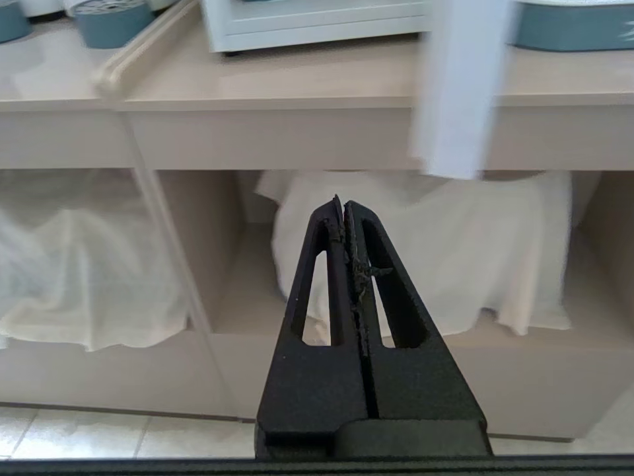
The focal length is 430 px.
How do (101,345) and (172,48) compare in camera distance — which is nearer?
(172,48)

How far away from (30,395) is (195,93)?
1021 mm

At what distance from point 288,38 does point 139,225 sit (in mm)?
464

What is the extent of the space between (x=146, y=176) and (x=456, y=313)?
588mm

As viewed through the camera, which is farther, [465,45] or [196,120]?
[196,120]

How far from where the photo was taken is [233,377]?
3.119ft

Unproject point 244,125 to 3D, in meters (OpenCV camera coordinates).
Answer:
(-0.090, -0.137, 0.523)

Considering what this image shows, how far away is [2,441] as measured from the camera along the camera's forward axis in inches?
43.25

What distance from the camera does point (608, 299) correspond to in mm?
864

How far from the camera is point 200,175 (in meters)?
0.76

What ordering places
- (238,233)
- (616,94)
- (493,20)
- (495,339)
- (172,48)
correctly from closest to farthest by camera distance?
(493,20) → (616,94) → (172,48) → (495,339) → (238,233)

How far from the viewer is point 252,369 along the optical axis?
92.1cm

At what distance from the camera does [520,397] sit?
3.019ft

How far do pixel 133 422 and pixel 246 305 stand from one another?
0.53 meters

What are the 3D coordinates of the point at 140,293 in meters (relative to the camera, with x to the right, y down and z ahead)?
(-0.354, 0.110, 0.854)

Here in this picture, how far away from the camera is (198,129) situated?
1.745 feet

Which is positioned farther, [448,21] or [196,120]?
[196,120]

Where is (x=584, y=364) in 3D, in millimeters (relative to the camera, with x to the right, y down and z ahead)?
(510, 241, 823)

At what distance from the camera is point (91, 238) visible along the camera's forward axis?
32.12 inches

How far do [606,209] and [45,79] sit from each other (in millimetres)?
1046

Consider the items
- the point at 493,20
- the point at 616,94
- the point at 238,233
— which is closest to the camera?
the point at 493,20

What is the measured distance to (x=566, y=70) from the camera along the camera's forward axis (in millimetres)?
514

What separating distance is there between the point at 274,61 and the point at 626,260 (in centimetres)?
76.7
